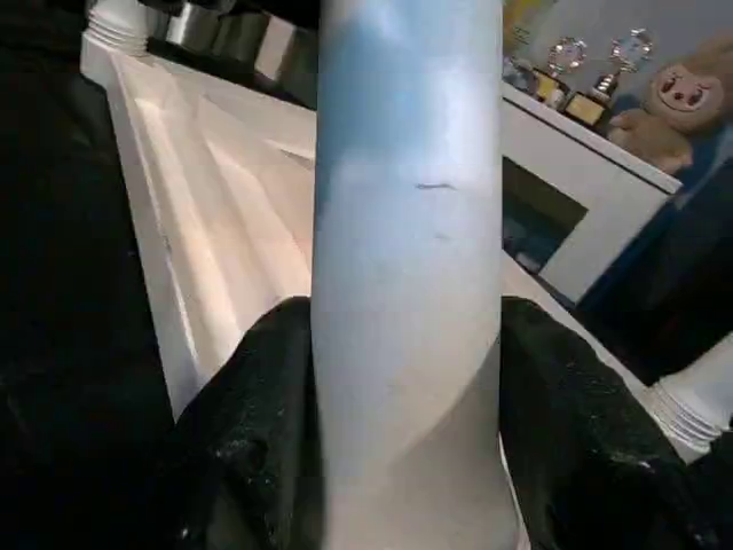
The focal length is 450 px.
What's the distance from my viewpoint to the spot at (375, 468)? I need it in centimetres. 8.0 centimetres
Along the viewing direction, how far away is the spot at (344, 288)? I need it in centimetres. 8.8 centimetres
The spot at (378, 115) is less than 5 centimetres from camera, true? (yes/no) no
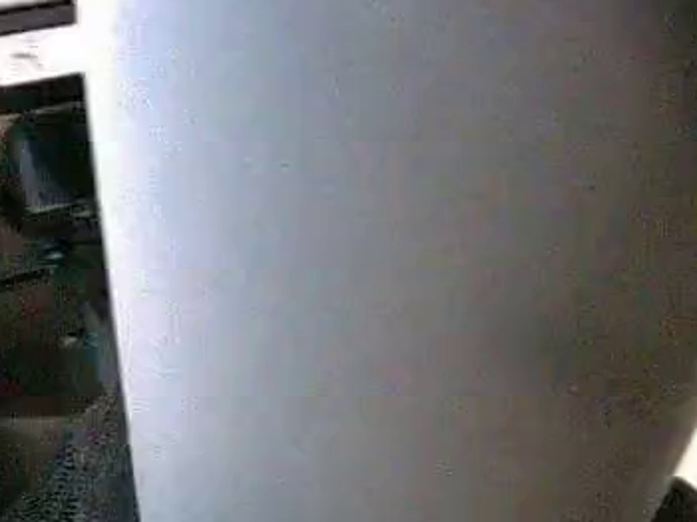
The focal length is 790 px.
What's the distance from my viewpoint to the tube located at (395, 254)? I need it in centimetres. 4.6 centimetres
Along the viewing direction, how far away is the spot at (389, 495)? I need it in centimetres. 5.3 centimetres
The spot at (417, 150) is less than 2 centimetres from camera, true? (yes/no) no
